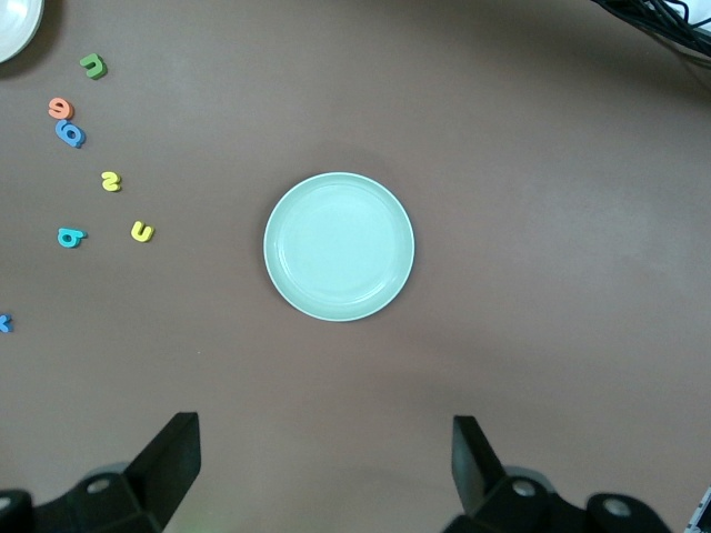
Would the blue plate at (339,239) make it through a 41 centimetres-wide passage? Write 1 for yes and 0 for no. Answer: 1
